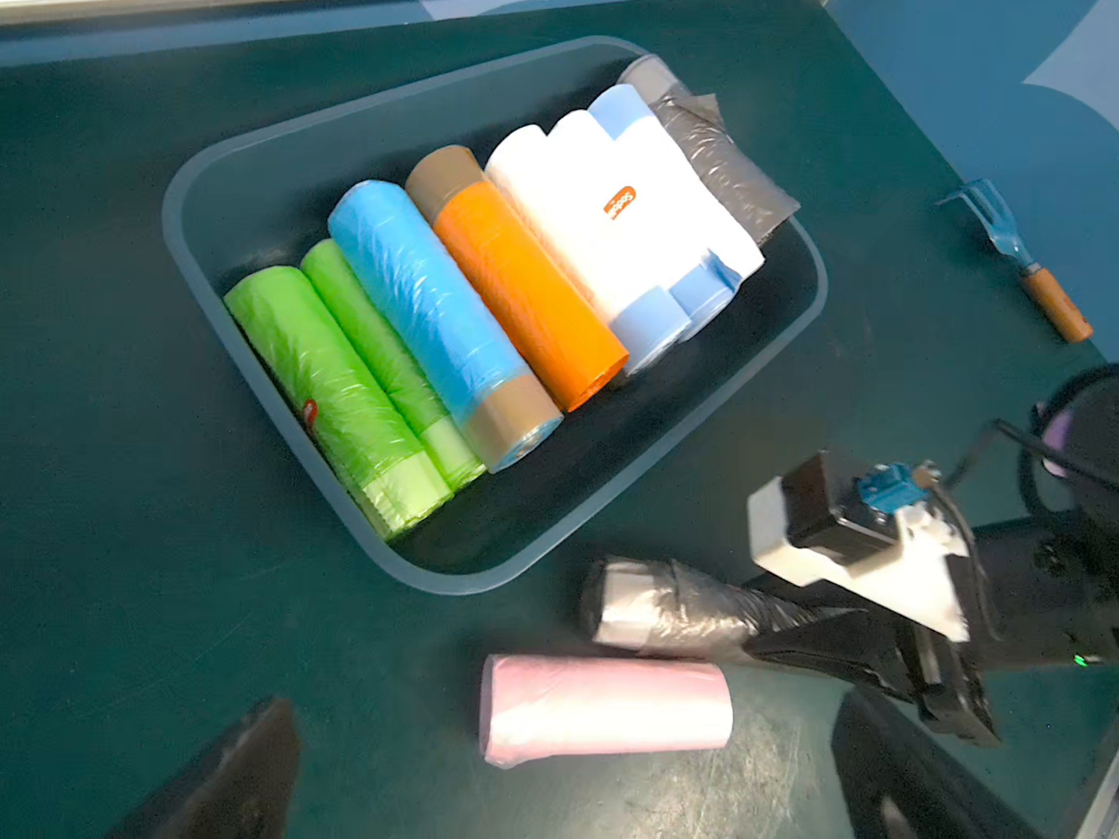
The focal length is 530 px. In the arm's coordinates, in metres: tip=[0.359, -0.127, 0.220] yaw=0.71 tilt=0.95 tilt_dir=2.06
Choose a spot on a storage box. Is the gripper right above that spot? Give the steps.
Storage box: pixel (482, 578)
Going straight down, the gripper lands at: (444, 684)
Gap right in the picture ≈ 0.006 m
Gap up in the picture ≈ 0.038 m
Picture right, in the arm's axes = (cos(yaw), sin(yaw)) = (cos(0.71), sin(0.71)) = (0.758, 0.652)
Picture up, in the arm's axes = (-sin(yaw), cos(yaw)) = (-0.652, 0.758)
Move = gap right · picture right + gap up · picture up = 0.006 · (0.758, 0.652) + 0.038 · (-0.652, 0.758) = (-0.020, 0.033) m
Target = tip + move = (0.359, -0.127) + (-0.020, 0.033) = (0.339, -0.094) m
Length of the move = √((-0.020)² + 0.033²) = 0.039 m
Lined up (within 0.02 m)? 0.039 ≥ 0.02, so no
